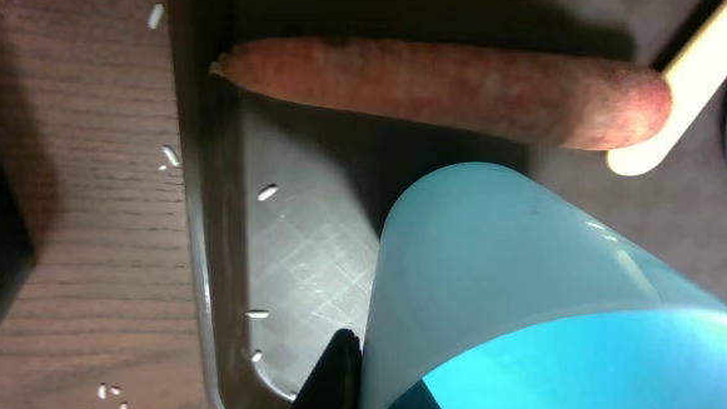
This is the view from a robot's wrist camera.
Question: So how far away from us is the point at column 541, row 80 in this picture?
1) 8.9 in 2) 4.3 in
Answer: 2

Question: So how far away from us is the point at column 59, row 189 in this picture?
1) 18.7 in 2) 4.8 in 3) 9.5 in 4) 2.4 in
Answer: 2

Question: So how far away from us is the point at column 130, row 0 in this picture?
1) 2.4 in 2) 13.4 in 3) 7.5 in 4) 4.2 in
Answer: 4

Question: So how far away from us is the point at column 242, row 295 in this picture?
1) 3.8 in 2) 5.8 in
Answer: 2

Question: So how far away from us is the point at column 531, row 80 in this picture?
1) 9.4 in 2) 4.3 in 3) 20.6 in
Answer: 2

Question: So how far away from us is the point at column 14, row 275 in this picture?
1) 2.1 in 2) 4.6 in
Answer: 2

